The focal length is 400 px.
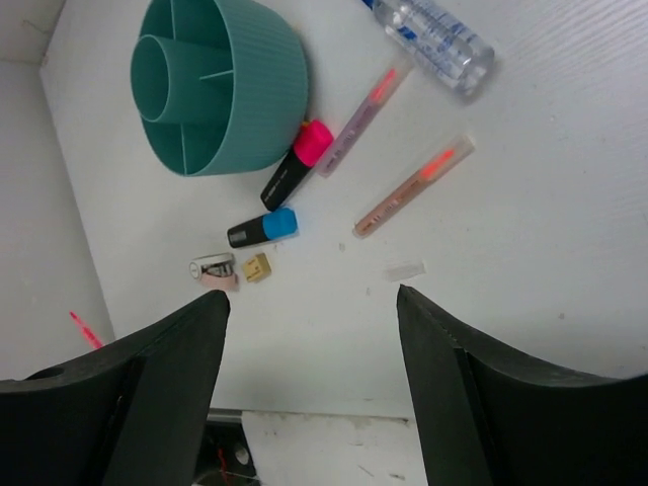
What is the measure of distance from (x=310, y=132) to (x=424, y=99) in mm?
99

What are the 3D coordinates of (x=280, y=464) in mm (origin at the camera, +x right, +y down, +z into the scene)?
(-54, 264, 480)

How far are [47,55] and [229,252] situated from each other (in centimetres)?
63.0

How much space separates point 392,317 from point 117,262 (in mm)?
558

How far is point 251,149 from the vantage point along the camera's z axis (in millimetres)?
317

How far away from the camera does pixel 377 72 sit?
30.5cm

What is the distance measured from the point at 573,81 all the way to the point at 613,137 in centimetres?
3.9

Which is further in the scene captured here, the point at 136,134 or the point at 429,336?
the point at 136,134

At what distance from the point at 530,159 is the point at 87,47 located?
0.69 metres

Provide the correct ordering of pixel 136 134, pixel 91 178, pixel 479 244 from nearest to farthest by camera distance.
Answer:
pixel 479 244 → pixel 136 134 → pixel 91 178

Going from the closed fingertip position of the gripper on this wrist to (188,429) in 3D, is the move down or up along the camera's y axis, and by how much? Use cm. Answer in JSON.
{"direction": "down", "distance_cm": 3.0}

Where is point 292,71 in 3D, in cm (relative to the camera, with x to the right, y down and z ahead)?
(-2.6, -13.6, 31.1)

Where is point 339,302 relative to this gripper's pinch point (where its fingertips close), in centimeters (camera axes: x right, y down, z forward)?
(1.8, 3.3, 22.3)

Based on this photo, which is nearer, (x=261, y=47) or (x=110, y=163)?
(x=261, y=47)

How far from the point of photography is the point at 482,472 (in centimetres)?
7.2

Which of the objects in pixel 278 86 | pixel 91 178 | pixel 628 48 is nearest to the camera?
pixel 628 48

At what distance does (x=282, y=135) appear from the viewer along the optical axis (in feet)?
1.08

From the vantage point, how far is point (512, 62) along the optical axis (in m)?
0.24

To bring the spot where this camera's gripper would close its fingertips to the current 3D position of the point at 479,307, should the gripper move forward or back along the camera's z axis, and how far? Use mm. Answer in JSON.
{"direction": "forward", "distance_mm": 135}

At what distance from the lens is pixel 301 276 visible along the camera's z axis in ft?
1.31

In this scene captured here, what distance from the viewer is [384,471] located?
1.218 feet

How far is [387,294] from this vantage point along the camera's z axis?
335 millimetres

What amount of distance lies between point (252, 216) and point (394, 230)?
0.581ft

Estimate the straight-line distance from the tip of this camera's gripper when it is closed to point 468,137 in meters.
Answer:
0.18

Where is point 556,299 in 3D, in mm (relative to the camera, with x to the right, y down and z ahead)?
(146, 34, 251)

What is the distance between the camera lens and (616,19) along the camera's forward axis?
209 mm

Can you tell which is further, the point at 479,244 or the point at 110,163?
the point at 110,163
